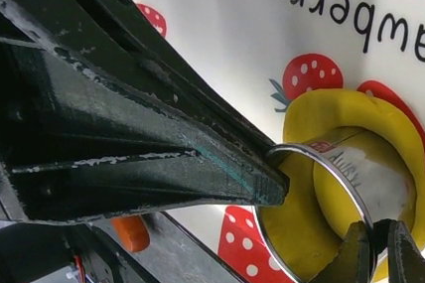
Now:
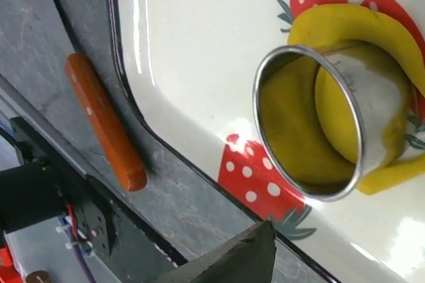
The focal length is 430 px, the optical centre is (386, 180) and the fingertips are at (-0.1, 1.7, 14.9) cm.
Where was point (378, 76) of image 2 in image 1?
[378, 166]
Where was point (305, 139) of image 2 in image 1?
[303, 225]
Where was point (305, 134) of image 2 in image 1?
[303, 220]
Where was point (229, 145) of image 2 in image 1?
[229, 216]
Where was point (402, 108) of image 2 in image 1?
[409, 201]
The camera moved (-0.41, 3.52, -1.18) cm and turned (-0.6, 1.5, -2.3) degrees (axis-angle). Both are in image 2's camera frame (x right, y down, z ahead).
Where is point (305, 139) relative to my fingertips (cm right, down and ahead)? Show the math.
Same point in image 1: (303, 225)
Lens distortion: small
With the camera's turn undone = (303, 225) rotated by (0.6, -1.5, 2.3) degrees = (290, 217)
Disparity in y = 217 - 139 = 78 px
Pixels from centre = 217 - 180 = 37 px
Depth = (focal length * move down - pixels from centre * move ahead) / disparity = (430 * 3.52 - 37 * (-1.18)) / 78 = (1513.6 - (-43.66)) / 78 = 1557.26 / 78 = 20.0 cm
Right of the camera = (x - centre x) * depth / focal length = (305 - 386) * 20.0 / 430 = -3.8 cm
Down from the camera = (y - centre y) * depth / focal length = (139 - 180) * 20.0 / 430 = -1.9 cm
From the fingertips = (right, down, depth) - fingertips = (-3.8, -1.9, 20.0) - (-0.1, 1.7, 14.9) = (-3.7, -3.6, 5.1) cm
Would closing now pinch that exact spot? no
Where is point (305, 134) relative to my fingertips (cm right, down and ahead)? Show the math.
Same point in image 1: (303, 220)
Lens distortion: small
With the camera's turn undone = (303, 220) rotated by (0.6, -1.5, 2.3) degrees = (290, 212)
Disparity in y = 212 - 134 = 78 px
Pixels from centre = 212 - 180 = 32 px
Depth = (focal length * move down - pixels from centre * move ahead) / disparity = (430 * 3.52 - 32 * (-1.18)) / 78 = (1513.6 - (-37.76)) / 78 = 1551.36 / 78 = 19.9 cm
Right of the camera = (x - centre x) * depth / focal length = (305 - 386) * 19.9 / 430 = -3.7 cm
Down from the camera = (y - centre y) * depth / focal length = (134 - 180) * 19.9 / 430 = -2.1 cm
From the fingertips = (right, down, depth) - fingertips = (-3.7, -2.1, 19.9) - (-0.1, 1.7, 14.9) = (-3.6, -3.8, 5.0) cm
Would closing now pinch that exact spot? no
